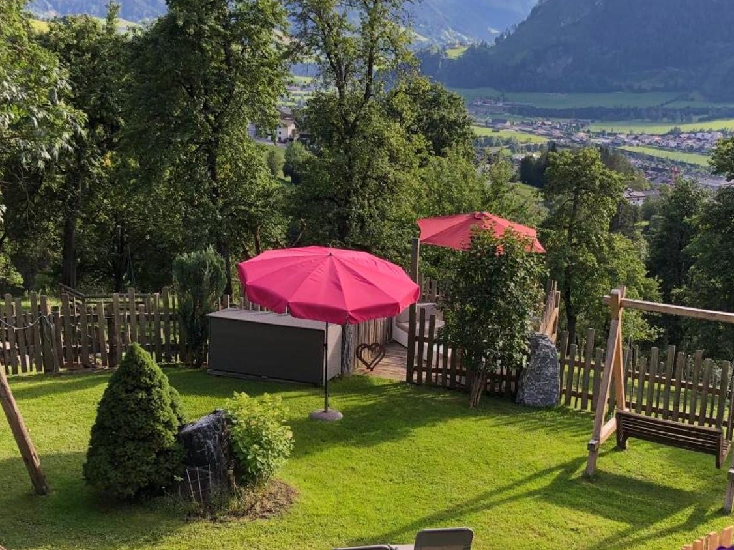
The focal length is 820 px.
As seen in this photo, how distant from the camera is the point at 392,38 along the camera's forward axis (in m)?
22.7

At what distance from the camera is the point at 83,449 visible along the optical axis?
10445 millimetres

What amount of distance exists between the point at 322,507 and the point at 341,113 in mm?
15814

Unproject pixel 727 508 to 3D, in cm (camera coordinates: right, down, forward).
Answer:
(426, 276, 919)

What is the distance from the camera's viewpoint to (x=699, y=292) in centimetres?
2301

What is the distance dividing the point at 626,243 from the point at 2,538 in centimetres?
2660

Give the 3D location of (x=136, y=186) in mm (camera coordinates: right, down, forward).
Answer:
(-6378, -2409, 23790)

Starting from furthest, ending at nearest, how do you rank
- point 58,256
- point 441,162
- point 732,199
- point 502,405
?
point 58,256
point 441,162
point 732,199
point 502,405

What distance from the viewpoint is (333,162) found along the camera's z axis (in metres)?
22.8

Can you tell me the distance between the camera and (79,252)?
36.3 metres

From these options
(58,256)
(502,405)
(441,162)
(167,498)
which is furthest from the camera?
(58,256)

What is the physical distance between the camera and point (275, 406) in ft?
30.7

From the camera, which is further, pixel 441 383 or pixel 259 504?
pixel 441 383

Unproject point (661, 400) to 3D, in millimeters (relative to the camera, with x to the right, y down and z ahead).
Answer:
(4477, 1898, 12002)

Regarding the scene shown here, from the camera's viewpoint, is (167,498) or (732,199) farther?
(732,199)

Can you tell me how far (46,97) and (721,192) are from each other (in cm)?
1690

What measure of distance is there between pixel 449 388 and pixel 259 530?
226 inches

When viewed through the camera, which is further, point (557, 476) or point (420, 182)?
point (420, 182)

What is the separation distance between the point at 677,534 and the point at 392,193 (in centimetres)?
1539

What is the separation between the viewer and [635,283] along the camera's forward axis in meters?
31.1

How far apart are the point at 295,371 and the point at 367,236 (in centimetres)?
987

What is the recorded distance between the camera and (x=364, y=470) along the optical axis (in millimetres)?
10128

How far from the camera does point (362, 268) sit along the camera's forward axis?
37.9ft
